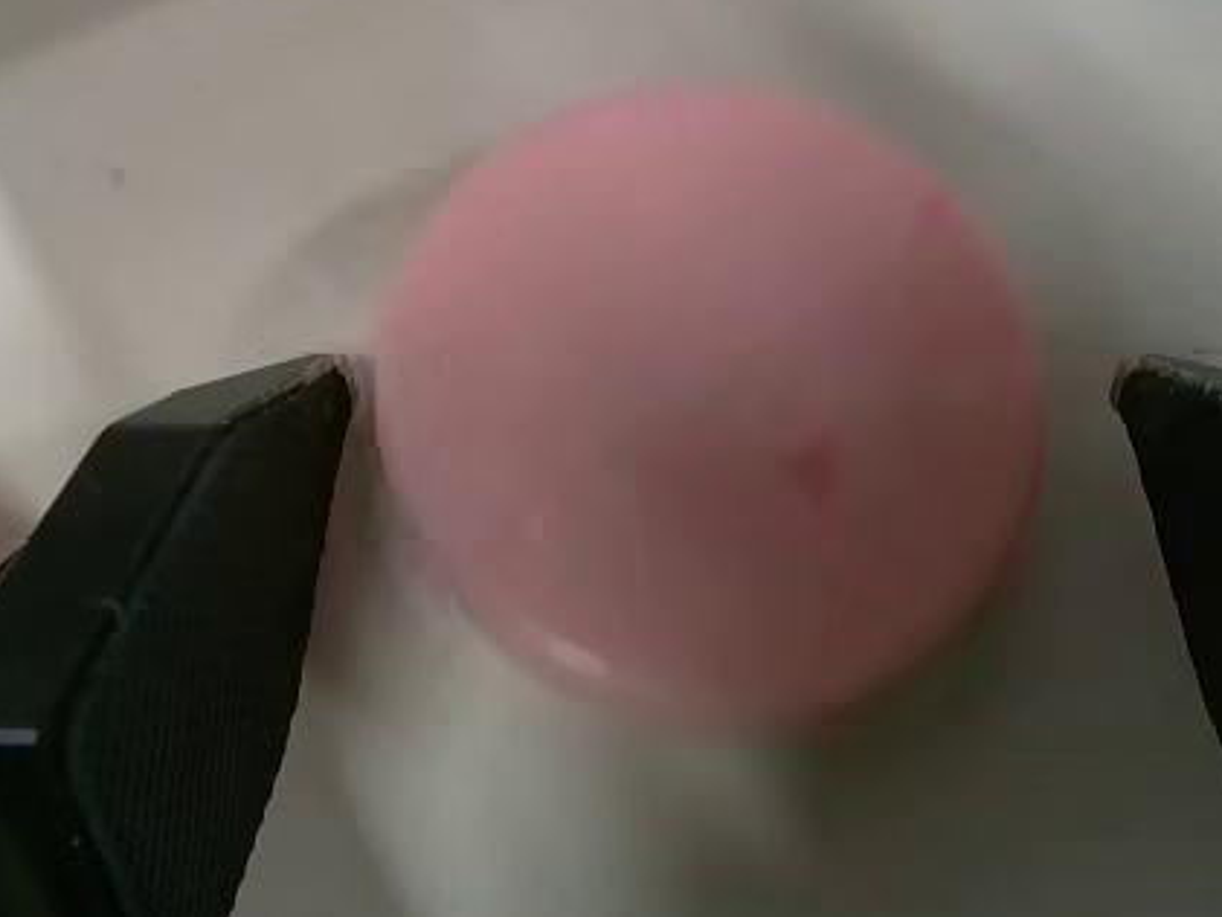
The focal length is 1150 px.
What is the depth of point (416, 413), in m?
0.091
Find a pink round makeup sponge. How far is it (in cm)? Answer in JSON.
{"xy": [709, 396], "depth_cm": 8.8}
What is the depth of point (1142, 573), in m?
0.088
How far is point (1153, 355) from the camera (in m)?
0.099
